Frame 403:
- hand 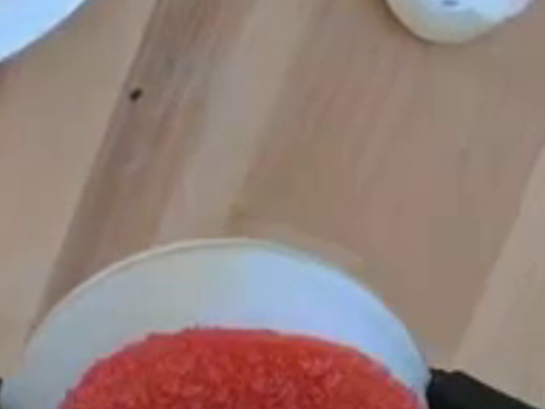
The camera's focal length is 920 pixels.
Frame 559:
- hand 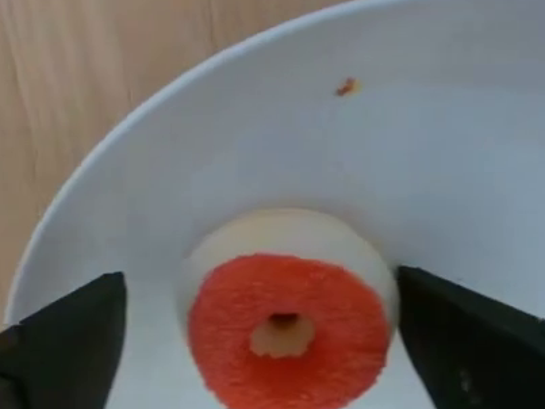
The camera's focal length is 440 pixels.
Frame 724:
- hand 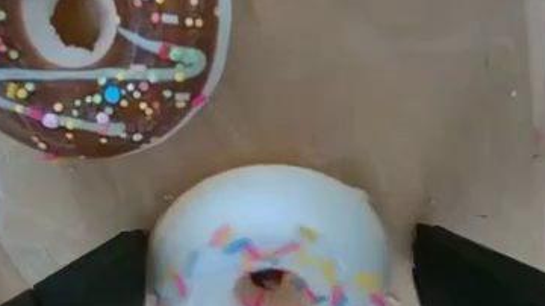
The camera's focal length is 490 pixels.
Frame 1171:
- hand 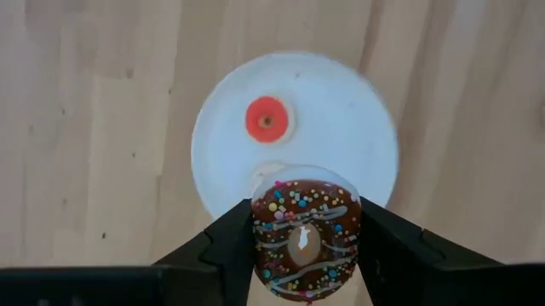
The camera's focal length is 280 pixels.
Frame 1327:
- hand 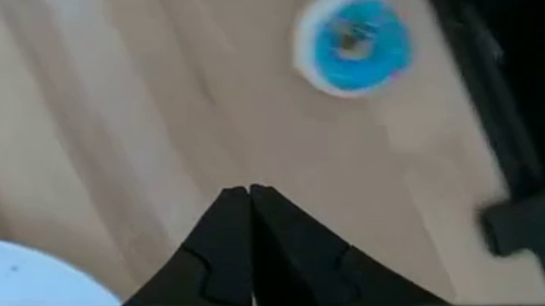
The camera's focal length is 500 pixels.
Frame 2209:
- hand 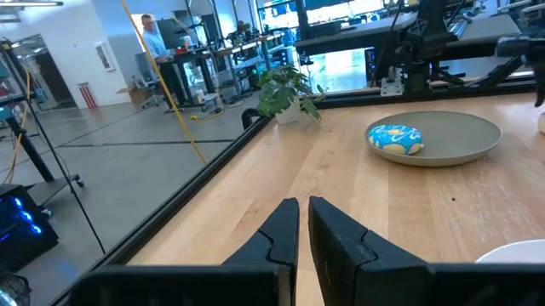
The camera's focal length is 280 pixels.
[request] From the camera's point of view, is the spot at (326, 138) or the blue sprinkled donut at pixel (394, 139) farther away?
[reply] The spot at (326, 138)
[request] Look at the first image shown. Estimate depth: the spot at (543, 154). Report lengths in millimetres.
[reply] 334 mm
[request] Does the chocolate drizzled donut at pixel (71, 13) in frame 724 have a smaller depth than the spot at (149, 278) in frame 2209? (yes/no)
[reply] No
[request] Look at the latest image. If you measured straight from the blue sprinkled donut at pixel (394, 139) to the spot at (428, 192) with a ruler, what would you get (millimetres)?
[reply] 107 mm
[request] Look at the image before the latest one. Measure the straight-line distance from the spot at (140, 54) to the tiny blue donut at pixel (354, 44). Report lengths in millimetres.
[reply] 99 mm
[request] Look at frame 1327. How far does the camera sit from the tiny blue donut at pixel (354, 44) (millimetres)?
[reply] 227 mm
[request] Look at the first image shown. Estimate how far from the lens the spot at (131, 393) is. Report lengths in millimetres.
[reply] 88 mm
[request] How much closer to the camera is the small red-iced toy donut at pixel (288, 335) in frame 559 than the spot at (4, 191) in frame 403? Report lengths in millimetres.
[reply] 169 mm
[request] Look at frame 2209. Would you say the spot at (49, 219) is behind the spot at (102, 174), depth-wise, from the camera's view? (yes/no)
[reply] No
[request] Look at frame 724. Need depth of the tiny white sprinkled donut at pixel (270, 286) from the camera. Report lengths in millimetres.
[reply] 100 mm
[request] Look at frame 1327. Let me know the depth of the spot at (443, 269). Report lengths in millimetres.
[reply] 275 mm
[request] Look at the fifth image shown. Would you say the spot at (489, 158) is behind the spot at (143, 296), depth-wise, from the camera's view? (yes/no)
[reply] Yes
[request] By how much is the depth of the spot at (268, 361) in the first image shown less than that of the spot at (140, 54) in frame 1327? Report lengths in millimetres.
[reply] 136 mm
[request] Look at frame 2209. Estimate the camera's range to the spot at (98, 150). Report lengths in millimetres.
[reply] 3492 mm
